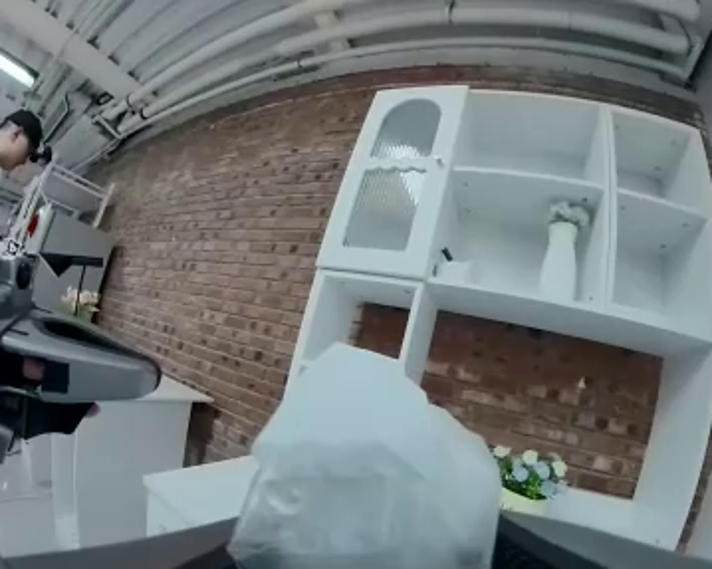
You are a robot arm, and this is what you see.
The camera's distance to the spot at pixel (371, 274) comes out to 0.742 m.
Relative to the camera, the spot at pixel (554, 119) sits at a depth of 0.778 m.
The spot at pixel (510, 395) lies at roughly 0.771 m from the camera.
